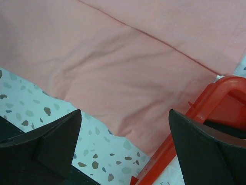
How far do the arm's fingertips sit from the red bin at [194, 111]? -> about 8.8 centimetres
